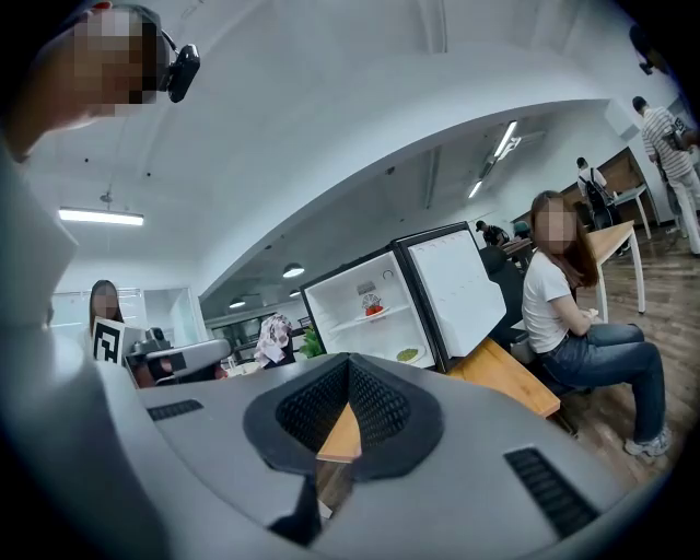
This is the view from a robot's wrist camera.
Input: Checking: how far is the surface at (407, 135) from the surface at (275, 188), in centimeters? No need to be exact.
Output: 153
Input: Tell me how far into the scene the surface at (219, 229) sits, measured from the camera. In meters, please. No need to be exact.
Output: 2.24
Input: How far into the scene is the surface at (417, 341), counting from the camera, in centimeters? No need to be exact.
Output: 70
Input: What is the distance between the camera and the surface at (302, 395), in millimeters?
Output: 65
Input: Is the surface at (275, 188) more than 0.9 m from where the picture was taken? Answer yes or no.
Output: Yes
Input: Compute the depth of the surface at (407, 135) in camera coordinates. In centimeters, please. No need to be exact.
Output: 117
